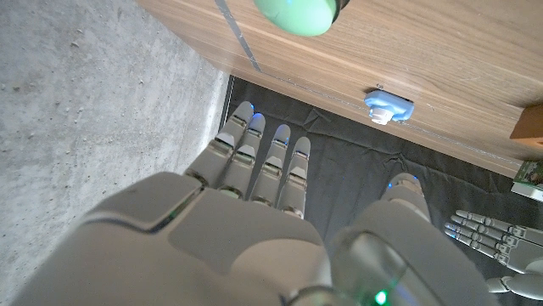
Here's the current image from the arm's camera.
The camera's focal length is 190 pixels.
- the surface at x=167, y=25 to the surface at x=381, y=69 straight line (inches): 18.4
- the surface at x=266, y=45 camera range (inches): 13.2
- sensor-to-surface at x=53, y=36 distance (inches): 10.7
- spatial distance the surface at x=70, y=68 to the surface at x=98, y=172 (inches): 7.9
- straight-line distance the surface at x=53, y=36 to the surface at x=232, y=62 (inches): 14.5
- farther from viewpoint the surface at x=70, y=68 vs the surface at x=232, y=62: surface at x=232, y=62
